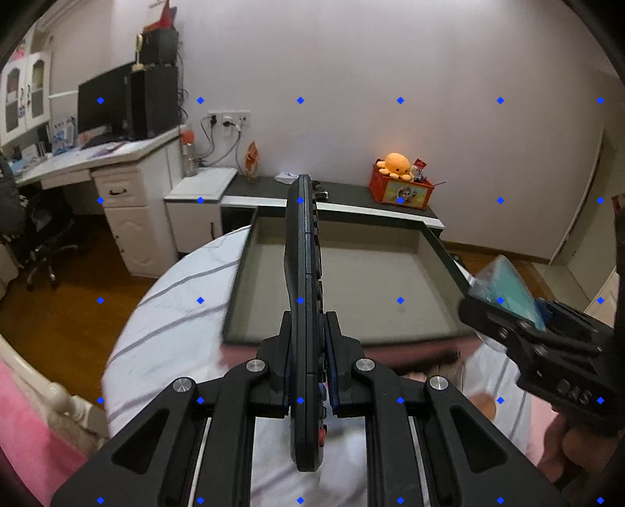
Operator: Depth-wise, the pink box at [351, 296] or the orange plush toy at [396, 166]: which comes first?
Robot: pink box
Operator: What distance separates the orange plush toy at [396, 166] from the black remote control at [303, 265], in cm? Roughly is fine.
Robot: 123
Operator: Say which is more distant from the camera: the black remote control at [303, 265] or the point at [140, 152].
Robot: point at [140, 152]
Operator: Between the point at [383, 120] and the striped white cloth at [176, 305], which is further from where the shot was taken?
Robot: point at [383, 120]
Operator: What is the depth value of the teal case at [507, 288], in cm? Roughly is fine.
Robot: 11
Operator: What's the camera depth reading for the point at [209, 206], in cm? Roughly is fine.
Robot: 107
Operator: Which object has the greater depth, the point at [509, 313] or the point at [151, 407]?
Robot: point at [509, 313]
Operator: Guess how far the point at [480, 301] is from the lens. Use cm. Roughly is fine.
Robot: 11
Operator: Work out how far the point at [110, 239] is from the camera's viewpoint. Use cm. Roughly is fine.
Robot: 135
